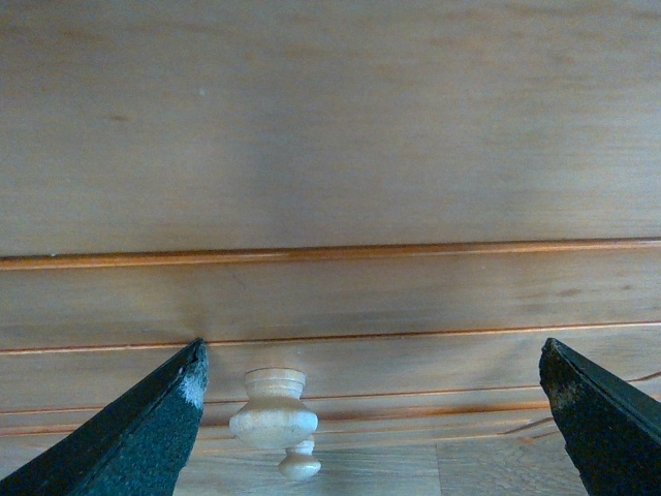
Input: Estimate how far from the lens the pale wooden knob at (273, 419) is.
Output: The pale wooden knob at (273, 419) is at a depth of 11.3 cm.
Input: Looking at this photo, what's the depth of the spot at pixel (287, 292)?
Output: The z-distance from the camera to the spot at pixel (287, 292) is 7.8 cm.
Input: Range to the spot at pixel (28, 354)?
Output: From the lens, the spot at pixel (28, 354) is about 10.0 cm away.
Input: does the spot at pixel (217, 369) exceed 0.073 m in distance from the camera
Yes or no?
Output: yes
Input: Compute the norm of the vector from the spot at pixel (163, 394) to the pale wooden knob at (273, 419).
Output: The direct distance between the spot at pixel (163, 394) and the pale wooden knob at (273, 419) works out to 4.4 cm.
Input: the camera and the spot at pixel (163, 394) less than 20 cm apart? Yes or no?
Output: yes
